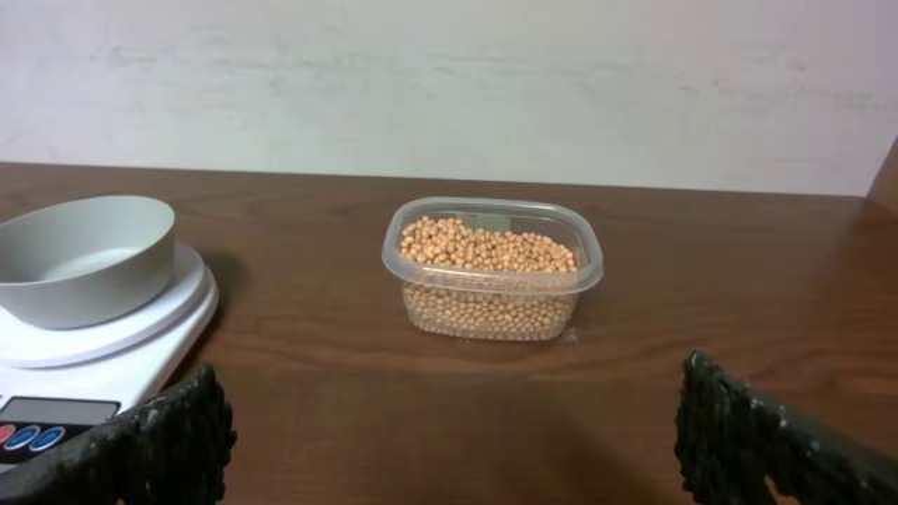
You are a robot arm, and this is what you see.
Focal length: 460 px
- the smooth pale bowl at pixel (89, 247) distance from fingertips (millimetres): 379
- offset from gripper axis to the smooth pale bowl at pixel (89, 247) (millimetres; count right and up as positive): (-279, -73)
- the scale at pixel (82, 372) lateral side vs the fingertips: left
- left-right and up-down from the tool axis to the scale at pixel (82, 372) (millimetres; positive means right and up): (-232, -119)
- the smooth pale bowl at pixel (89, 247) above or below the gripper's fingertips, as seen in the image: above
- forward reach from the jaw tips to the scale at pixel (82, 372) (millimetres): 156
